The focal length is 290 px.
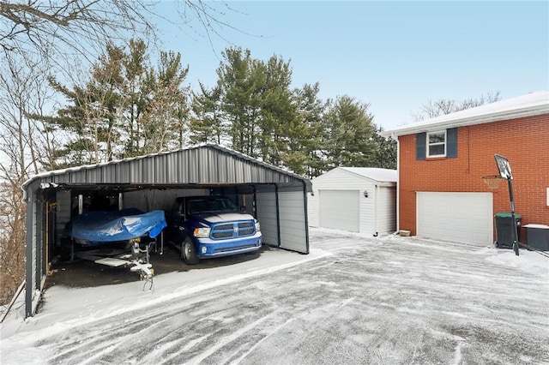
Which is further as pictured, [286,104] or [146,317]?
[286,104]

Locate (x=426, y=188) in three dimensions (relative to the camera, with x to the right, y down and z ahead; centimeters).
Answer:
(650, 27, 1236)

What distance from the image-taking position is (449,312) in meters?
4.76

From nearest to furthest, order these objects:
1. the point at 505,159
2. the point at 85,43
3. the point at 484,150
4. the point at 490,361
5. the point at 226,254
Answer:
the point at 490,361, the point at 85,43, the point at 226,254, the point at 505,159, the point at 484,150

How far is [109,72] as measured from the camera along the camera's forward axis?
12.9 meters

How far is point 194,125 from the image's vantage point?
63.5ft

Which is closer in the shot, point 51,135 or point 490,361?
point 490,361

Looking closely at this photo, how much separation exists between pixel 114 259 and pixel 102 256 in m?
0.48

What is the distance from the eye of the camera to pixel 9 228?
368 inches

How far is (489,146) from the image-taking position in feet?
35.1

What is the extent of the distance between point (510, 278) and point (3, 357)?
9361mm

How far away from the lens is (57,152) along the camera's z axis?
14.1 m

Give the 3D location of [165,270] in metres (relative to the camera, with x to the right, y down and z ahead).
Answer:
(-2.82, 2.28, 7.52)

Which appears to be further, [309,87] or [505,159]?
[309,87]

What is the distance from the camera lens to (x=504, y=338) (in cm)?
390

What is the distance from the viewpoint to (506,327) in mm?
4219

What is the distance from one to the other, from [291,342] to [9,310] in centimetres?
505

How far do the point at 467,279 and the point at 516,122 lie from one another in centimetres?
686

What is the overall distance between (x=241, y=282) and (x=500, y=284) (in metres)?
5.61

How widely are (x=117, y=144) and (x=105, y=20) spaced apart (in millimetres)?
13946

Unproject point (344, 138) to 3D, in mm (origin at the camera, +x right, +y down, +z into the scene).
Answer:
(6436, -4067, 26672)

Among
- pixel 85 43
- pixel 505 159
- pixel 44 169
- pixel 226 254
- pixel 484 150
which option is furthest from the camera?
pixel 44 169

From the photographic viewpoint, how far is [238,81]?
67.1 feet
